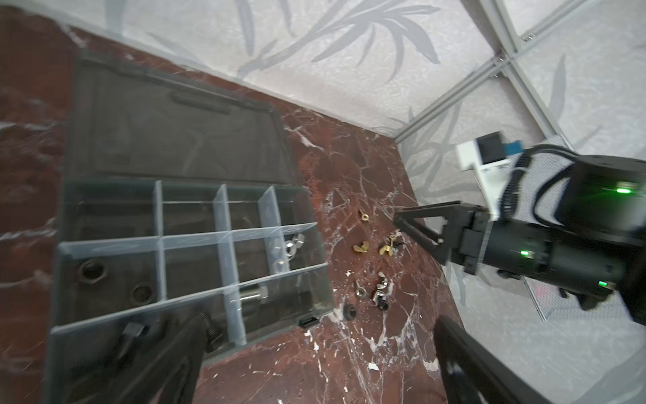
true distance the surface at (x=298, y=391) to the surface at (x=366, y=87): 0.650 m
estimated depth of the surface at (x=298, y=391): 0.323 m
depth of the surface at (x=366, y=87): 0.633 m
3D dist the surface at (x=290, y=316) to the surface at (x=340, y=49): 0.521 m
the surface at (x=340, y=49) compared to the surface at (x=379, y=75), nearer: The surface at (x=340, y=49)
